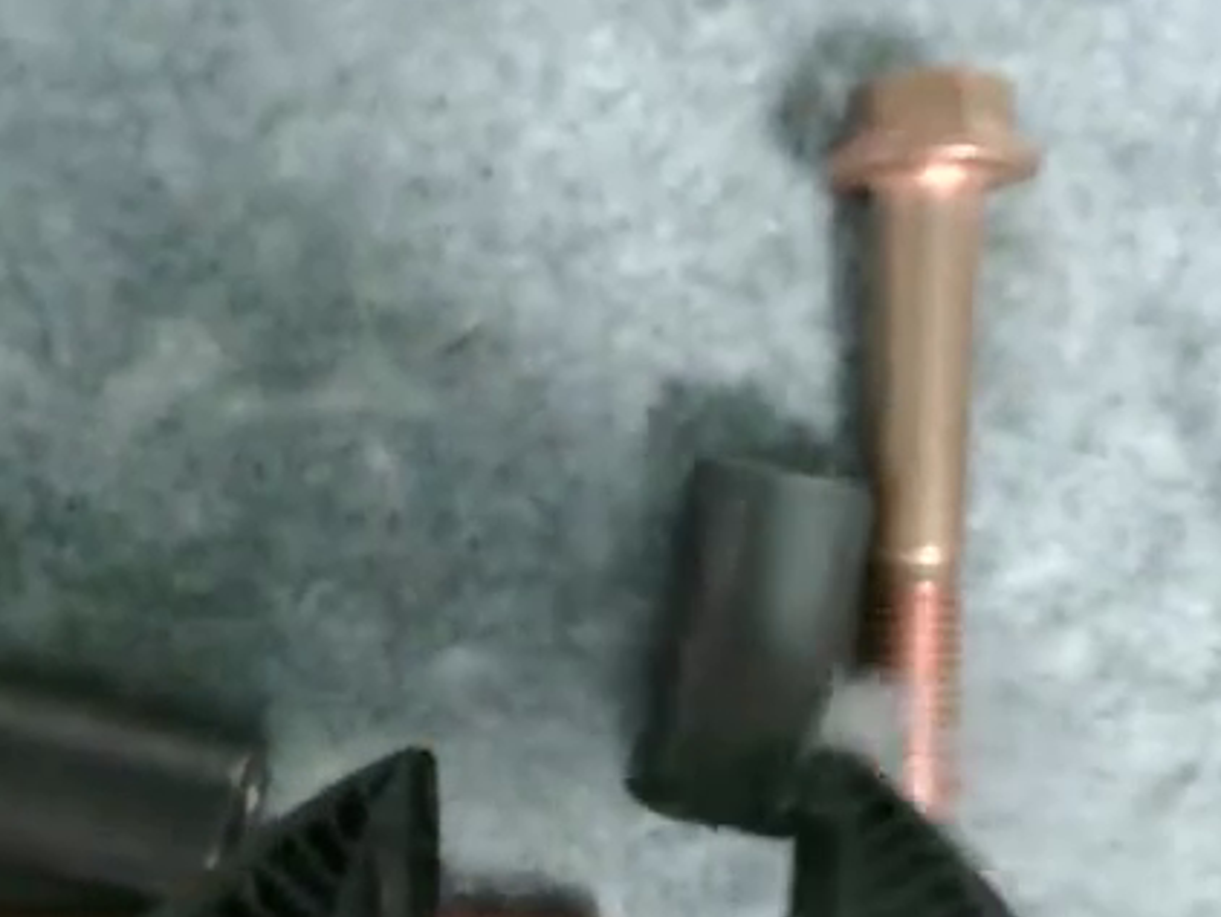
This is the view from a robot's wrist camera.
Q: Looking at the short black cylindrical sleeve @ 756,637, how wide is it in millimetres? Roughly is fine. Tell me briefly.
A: The short black cylindrical sleeve @ 756,637 is approximately 18 mm in width.
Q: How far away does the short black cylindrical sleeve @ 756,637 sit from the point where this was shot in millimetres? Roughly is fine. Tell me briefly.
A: The estimated depth of the short black cylindrical sleeve @ 756,637 from the camera is 119 mm.
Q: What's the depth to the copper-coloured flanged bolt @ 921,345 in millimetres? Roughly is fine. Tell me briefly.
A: The depth of the copper-coloured flanged bolt @ 921,345 is 123 mm.
